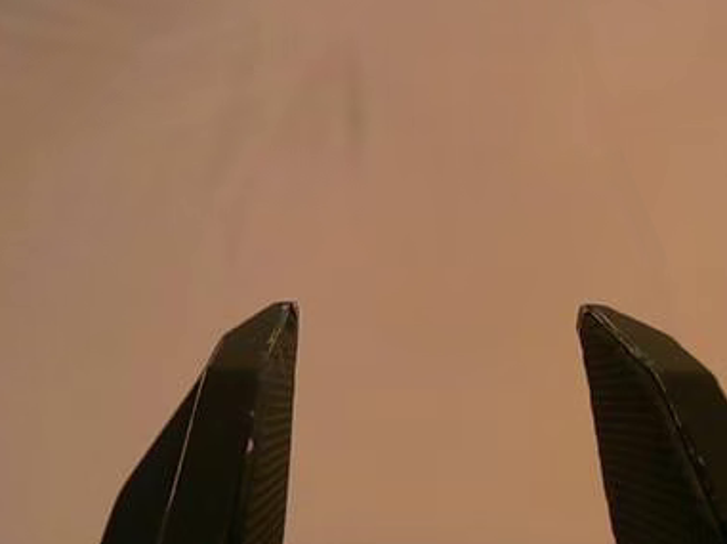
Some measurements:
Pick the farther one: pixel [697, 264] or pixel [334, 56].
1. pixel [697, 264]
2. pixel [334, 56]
2. pixel [334, 56]
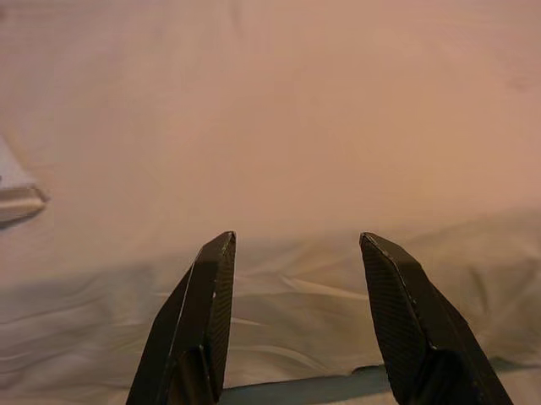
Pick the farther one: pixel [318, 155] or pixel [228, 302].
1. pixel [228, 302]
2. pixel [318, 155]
2. pixel [318, 155]
